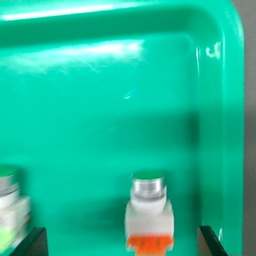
With respect to the gripper tips, the lateral displacement of the green tray near (91,103) is 0.03 m to the left.
The remaining forward travel before the fingers are even with the green tray near (91,103) is 0.05 m.
In this camera frame, the fingers aim at the green tray near (91,103) once they move up.
